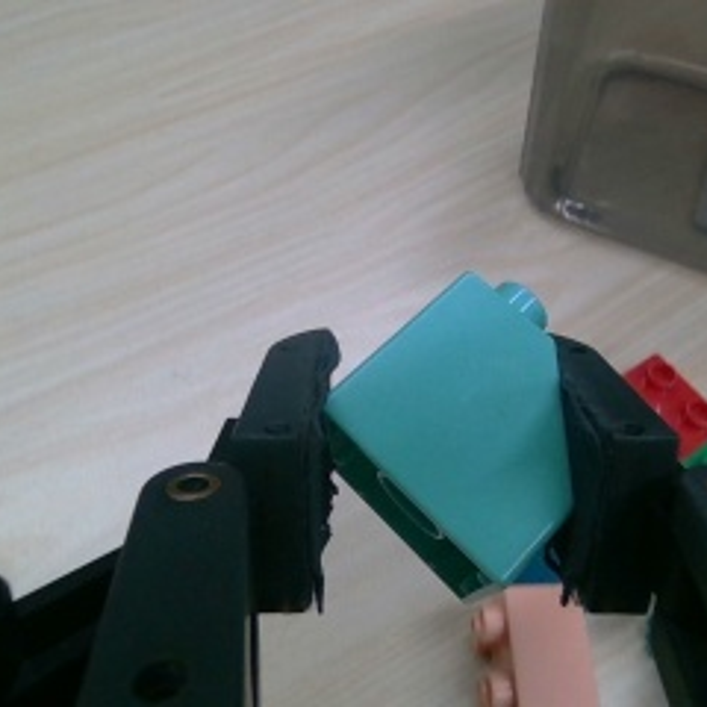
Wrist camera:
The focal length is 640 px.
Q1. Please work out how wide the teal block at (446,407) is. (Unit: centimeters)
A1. My estimate is 3.4 cm.

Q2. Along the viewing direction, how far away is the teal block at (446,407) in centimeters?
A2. Close to 9.1 cm.

